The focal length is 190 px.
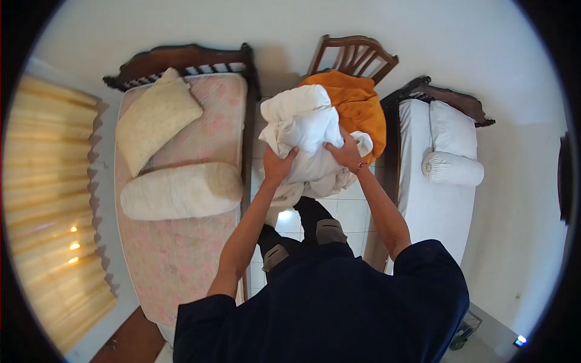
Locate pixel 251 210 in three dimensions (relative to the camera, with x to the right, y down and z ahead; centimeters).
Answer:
(-9.1, 7.9, 46.2)

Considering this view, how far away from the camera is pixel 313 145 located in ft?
1.71

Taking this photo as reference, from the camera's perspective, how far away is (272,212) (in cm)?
151.1

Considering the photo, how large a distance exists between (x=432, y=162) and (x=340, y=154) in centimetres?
80.5

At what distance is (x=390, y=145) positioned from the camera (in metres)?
1.19

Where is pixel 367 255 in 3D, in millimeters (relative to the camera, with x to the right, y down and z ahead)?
(743, 709, 1531)

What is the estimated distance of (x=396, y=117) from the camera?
3.597ft

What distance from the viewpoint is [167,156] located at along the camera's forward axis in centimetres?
93.4

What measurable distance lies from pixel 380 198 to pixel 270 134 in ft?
1.14

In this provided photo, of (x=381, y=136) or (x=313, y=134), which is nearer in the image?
(x=313, y=134)

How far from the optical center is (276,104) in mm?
526

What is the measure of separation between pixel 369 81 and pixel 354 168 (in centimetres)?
64.3

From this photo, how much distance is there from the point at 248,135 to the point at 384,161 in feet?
3.21

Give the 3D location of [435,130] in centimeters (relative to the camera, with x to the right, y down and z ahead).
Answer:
(100.7, -33.4, 94.0)

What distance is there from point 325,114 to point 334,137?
0.234ft

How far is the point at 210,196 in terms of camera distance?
2.754 feet

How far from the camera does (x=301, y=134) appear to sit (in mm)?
516

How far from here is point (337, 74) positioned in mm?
834

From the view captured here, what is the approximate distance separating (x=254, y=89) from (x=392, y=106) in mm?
955
